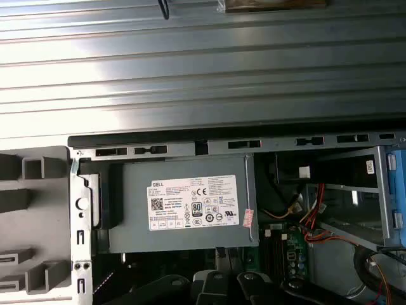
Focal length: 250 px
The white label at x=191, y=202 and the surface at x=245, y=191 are 2 in apart.
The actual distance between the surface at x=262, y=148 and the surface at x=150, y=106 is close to 9 in.
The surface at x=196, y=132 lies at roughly 8 in from the camera.
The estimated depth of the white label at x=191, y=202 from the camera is 9 in.
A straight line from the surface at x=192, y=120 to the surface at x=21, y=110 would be 11 in long.
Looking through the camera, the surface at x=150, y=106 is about 15 in away.
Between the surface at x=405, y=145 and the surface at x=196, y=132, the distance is 7 in.
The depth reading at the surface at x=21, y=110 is 15 in.
